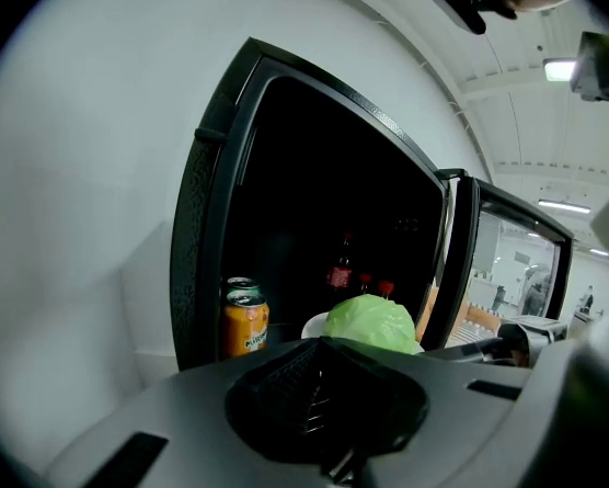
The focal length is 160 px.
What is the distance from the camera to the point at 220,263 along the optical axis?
4.08 inches

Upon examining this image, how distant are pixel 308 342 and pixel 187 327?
8.7 cm

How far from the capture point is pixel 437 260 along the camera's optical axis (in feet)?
0.80

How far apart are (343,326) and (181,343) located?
0.14 metres

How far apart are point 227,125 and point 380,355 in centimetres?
15.9

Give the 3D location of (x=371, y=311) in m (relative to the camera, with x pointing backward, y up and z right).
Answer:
(-0.146, -0.066, 0.065)

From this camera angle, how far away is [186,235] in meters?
0.09

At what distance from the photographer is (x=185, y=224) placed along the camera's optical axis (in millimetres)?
92

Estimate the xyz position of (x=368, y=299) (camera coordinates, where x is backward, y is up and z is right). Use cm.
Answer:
(-15.5, -5.7, 6.5)

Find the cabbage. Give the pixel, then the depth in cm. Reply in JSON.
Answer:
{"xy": [370, 322], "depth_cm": 14.0}

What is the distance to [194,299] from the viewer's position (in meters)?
0.10

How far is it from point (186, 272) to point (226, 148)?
84mm

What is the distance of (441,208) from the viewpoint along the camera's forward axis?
23.3 centimetres

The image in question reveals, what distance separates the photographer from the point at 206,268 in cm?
9.9

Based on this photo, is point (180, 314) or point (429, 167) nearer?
point (180, 314)

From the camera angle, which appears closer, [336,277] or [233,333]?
[233,333]

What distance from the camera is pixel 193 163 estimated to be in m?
0.09

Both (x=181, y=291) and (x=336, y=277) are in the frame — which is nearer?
(x=181, y=291)
